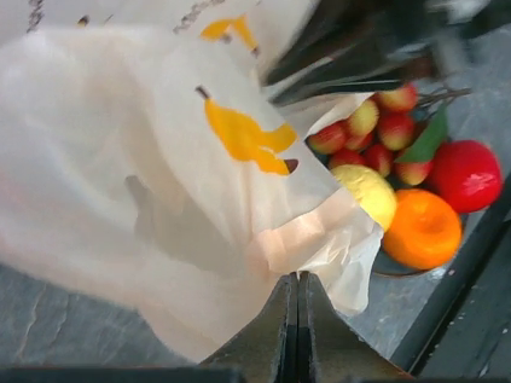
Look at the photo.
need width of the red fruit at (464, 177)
Roughly 0.077m
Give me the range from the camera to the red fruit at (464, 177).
Roughly 0.476m
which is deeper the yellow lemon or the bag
The yellow lemon
